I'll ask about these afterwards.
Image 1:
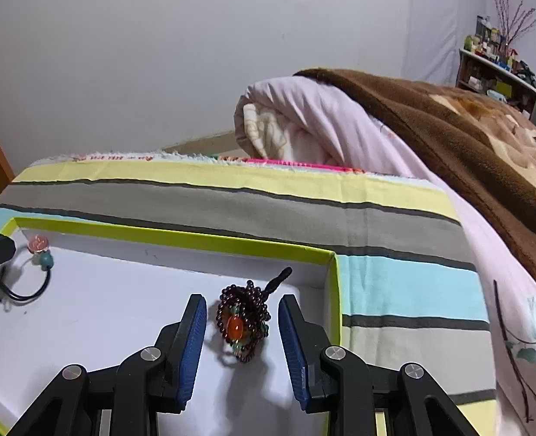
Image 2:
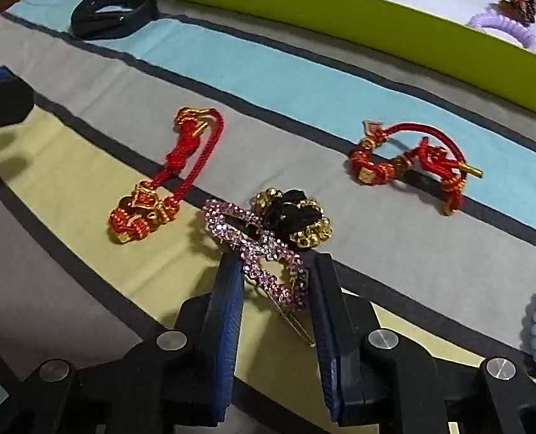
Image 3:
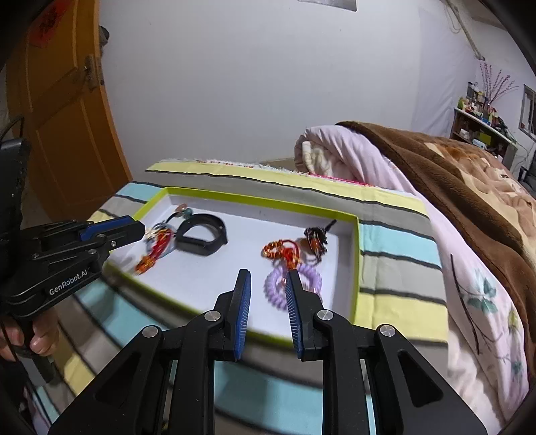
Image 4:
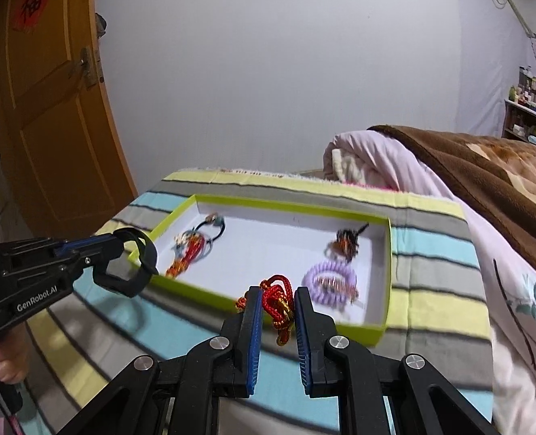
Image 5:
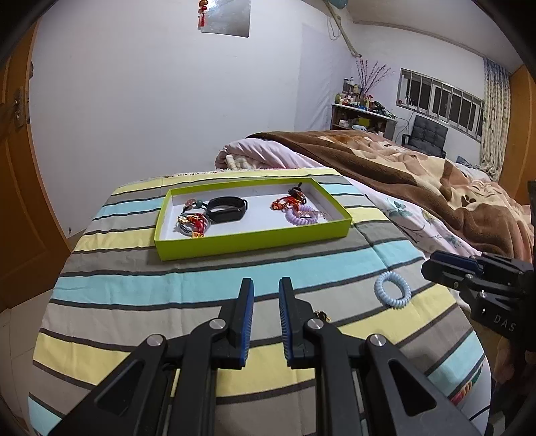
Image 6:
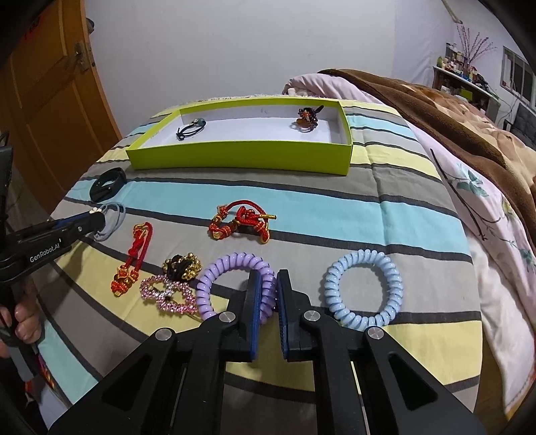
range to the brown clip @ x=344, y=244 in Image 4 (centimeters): 25.9
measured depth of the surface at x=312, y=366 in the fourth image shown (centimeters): 6.3
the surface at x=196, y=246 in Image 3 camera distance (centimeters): 22.0
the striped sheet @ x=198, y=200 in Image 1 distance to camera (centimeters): 21.9
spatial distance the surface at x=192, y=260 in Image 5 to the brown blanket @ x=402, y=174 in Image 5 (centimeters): 77.6
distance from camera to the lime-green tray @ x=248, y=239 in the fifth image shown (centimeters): 25.7
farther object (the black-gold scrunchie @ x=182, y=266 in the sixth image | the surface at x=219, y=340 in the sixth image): black-gold scrunchie @ x=182, y=266 in the sixth image
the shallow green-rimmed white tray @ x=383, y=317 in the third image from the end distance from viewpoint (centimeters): 17.4
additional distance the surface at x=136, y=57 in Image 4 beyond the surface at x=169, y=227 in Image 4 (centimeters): 61.0
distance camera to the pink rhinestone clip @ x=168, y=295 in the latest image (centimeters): 12.3
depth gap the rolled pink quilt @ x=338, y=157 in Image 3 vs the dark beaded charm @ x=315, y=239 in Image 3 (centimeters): 29.8
